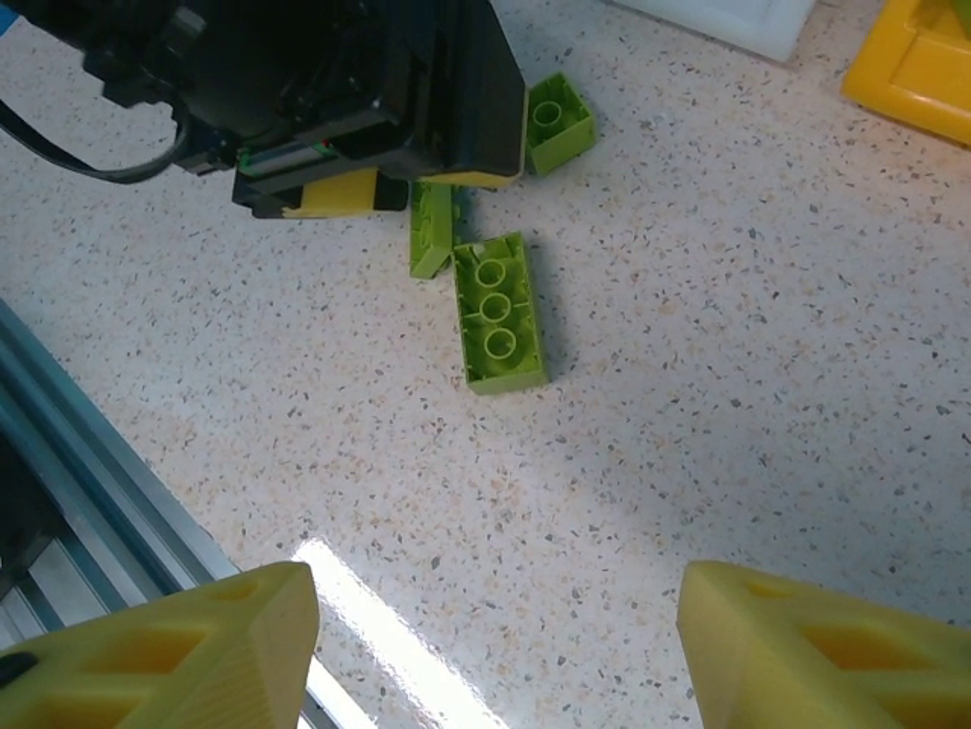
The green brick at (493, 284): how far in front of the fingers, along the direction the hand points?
6.8 inches
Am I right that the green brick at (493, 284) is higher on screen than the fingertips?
yes
